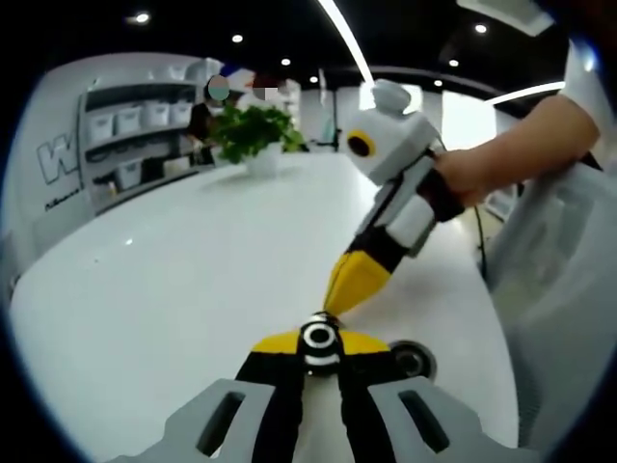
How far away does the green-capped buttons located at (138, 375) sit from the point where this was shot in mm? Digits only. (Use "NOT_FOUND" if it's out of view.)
NOT_FOUND

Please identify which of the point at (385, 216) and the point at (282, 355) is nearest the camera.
point at (282, 355)

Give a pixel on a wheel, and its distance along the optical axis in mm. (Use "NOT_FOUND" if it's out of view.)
(318, 345), 113 mm

